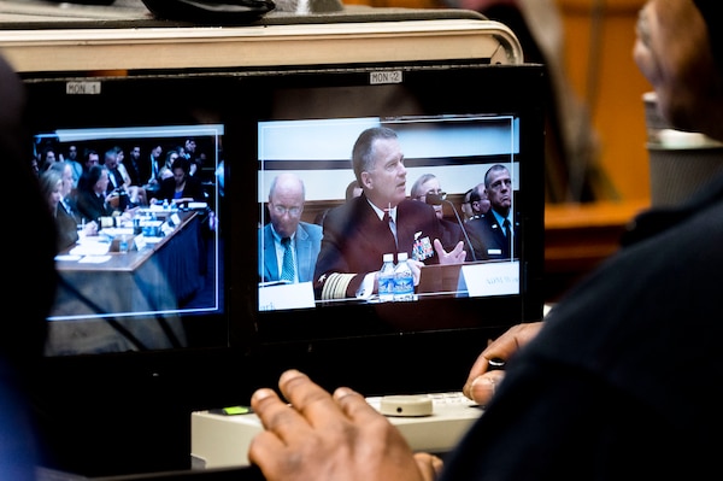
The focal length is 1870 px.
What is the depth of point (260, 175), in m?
1.136
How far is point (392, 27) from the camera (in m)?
1.179
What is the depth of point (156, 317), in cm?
112.9
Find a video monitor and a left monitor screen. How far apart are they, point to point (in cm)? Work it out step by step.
Video monitor: at (430, 145), depth ≈ 115.8 cm
Left monitor screen: at (133, 233), depth ≈ 111.4 cm
Gap in the image plane ≈ 18.7 cm
Depth gap = 115.8 - 111.4 = 4.4 cm
Distance = sqrt(gap in the image plane^2 + depth gap^2) = sqrt(18.7^2 + 4.4^2) = 19.2 cm
